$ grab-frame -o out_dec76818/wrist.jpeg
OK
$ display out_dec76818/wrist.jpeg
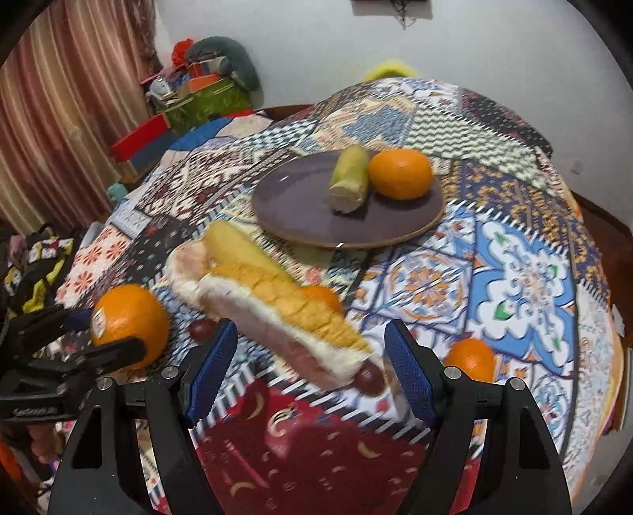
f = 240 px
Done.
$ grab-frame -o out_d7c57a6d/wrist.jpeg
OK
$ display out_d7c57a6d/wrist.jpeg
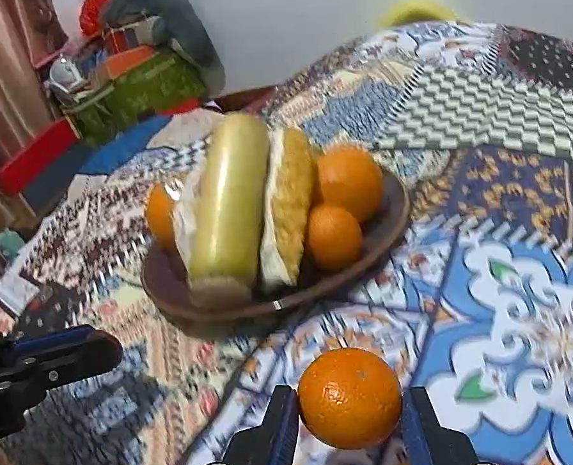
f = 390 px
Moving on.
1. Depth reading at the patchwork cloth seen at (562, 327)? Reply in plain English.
From where the picture was taken, the patchwork cloth seen at (562, 327) is about 152 mm away.
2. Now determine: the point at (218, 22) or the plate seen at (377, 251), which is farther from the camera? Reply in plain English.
Of the point at (218, 22) and the plate seen at (377, 251), the one sitting further away is the point at (218, 22).
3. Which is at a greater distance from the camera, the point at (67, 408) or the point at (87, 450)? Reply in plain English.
Looking at the point at (67, 408) and the point at (87, 450), the one further back is the point at (67, 408).
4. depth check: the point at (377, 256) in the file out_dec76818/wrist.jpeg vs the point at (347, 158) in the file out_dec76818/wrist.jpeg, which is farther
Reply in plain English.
For the point at (377, 256) in the file out_dec76818/wrist.jpeg versus the point at (347, 158) in the file out_dec76818/wrist.jpeg, the deeper object is the point at (347, 158) in the file out_dec76818/wrist.jpeg.
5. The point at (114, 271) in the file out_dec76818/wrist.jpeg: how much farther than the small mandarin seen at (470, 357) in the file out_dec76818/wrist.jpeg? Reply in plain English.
Seen from the camera, the point at (114, 271) in the file out_dec76818/wrist.jpeg lies further off than the small mandarin seen at (470, 357) in the file out_dec76818/wrist.jpeg by about 122 mm.
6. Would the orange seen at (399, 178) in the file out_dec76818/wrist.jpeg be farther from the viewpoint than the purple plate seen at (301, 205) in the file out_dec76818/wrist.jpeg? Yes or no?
No
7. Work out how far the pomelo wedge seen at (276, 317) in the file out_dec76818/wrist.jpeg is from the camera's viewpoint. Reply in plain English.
The distance between the lens and the pomelo wedge seen at (276, 317) in the file out_dec76818/wrist.jpeg is 112 mm.
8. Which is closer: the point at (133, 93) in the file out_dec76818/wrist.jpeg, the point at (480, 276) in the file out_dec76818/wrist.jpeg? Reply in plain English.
Of the point at (133, 93) in the file out_dec76818/wrist.jpeg and the point at (480, 276) in the file out_dec76818/wrist.jpeg, the lower depth value goes to the point at (480, 276) in the file out_dec76818/wrist.jpeg.
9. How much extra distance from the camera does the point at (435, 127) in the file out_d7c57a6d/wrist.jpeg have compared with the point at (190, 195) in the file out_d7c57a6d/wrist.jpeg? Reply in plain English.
Along the optical axis, the point at (435, 127) in the file out_d7c57a6d/wrist.jpeg is offset behind the point at (190, 195) in the file out_d7c57a6d/wrist.jpeg by 122 mm.
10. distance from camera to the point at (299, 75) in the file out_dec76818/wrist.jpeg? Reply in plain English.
The point at (299, 75) in the file out_dec76818/wrist.jpeg sits 1195 mm from the camera.
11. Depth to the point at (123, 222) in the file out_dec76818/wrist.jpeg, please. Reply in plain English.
The point at (123, 222) in the file out_dec76818/wrist.jpeg has a depth from the camera of 331 mm.
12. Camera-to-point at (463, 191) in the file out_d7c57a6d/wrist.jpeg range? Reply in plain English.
The z-distance from the camera to the point at (463, 191) in the file out_d7c57a6d/wrist.jpeg is 257 mm.
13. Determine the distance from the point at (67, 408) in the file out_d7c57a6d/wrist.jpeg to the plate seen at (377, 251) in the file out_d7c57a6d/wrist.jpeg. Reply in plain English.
The distance of the point at (67, 408) in the file out_d7c57a6d/wrist.jpeg from the plate seen at (377, 251) in the file out_d7c57a6d/wrist.jpeg is about 218 mm.
